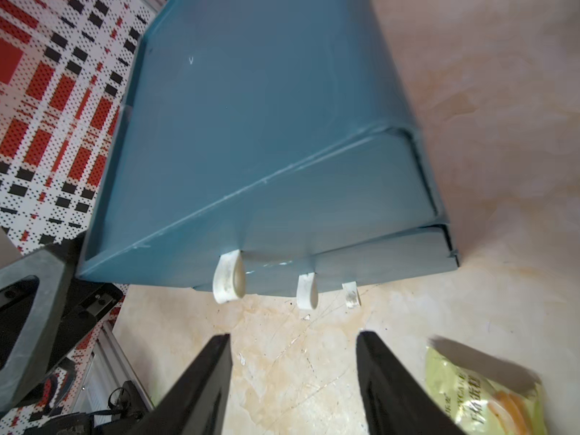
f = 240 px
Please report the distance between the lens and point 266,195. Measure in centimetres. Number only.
7.5
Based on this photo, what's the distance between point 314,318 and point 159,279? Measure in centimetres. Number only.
19.2
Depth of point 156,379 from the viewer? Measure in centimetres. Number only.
43.7
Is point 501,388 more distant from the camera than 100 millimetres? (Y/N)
Y.
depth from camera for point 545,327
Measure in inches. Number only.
7.2
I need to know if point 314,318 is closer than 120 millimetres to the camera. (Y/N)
N.
